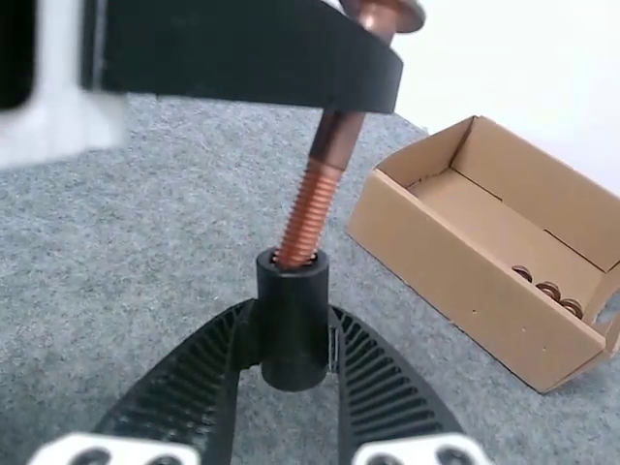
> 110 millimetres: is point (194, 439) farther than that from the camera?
No
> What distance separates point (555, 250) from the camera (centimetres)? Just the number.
42.0
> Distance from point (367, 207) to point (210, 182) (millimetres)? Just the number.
133
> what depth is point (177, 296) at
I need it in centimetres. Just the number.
28.4
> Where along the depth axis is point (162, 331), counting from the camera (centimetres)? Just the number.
26.5
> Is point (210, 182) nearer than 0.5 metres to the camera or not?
Yes
